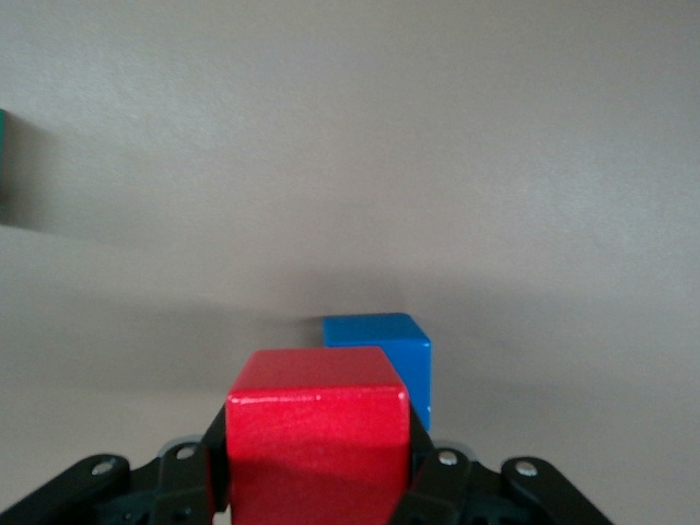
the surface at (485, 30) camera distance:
22.5 cm.
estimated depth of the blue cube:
19.7 cm.
